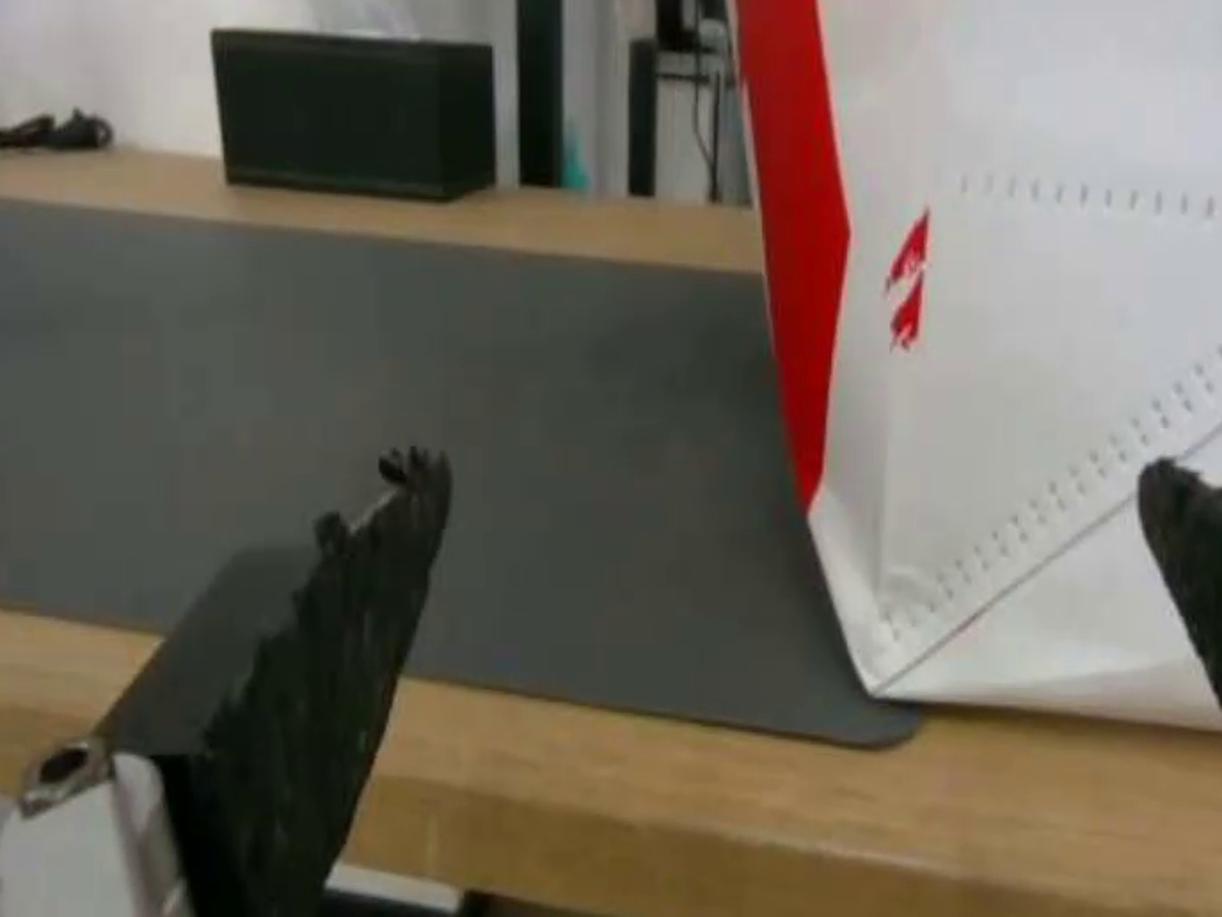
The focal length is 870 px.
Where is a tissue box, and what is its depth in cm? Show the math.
Location: (325, 112)
Endpoints: (220, 107), (493, 124)
Size in pixels = sqrt((493 - 220)^2 + (124 - 107)^2) = 274 px
Actual size ≈ 23.1 cm
Depth = focal length * actual size / size in pixels = 870 * 23.1 / 274 = 73.3 cm
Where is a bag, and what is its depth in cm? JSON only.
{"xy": [1166, 153], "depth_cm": 17.7}
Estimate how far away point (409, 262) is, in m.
0.571
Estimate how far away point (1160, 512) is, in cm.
12.4
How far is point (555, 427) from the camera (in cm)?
37.7
